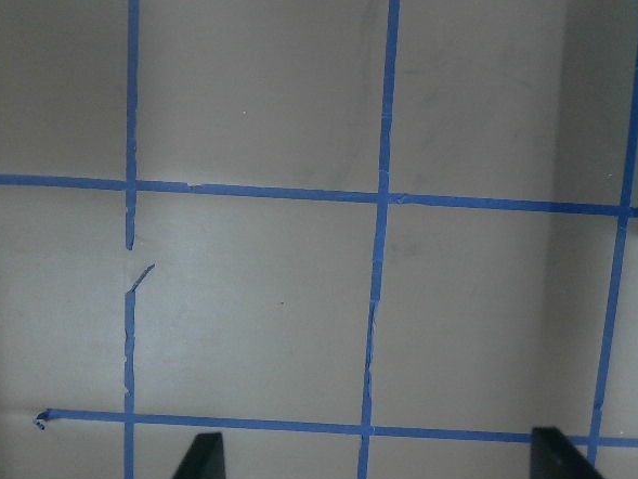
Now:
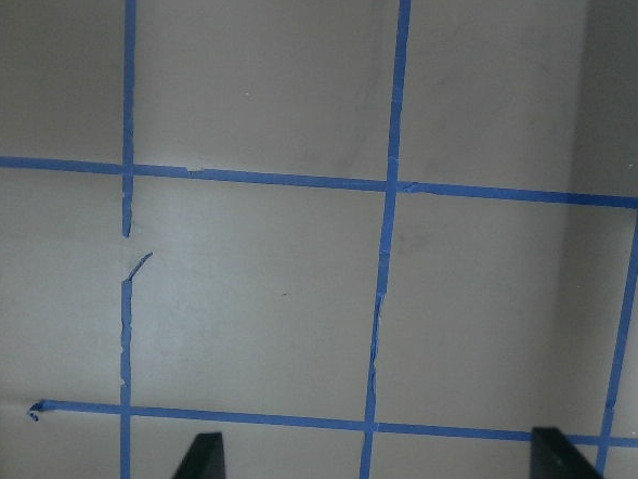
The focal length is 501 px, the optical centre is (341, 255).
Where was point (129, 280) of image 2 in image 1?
[132, 291]
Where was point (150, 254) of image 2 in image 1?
[152, 265]
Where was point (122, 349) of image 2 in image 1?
[126, 358]
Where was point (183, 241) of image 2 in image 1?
[184, 253]
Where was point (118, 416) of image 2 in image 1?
[122, 424]
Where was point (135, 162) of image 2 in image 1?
[138, 178]
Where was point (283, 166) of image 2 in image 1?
[279, 180]
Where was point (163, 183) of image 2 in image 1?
[164, 198]
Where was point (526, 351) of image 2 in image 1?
[516, 355]
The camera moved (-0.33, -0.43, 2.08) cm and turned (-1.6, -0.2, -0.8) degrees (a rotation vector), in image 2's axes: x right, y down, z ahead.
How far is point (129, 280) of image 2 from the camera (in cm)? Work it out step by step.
In image 1: (132, 291)
Lens distortion: small
With the camera's turn undone = (132, 291) rotated by (1.6, 0.2, 0.8) degrees = (134, 274)
Shift in y = 274 - 280 = -6 px, too small to triangulate
Depth by eye ≈ 48.3 cm
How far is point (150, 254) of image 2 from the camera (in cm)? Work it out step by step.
In image 1: (152, 265)
Lens distortion: small
With the camera's turn undone = (152, 265) rotated by (1.6, 0.2, 0.8) degrees = (154, 248)
Shift in y = 248 - 254 = -6 px, too small to triangulate
Depth by eye ≈ 47.9 cm
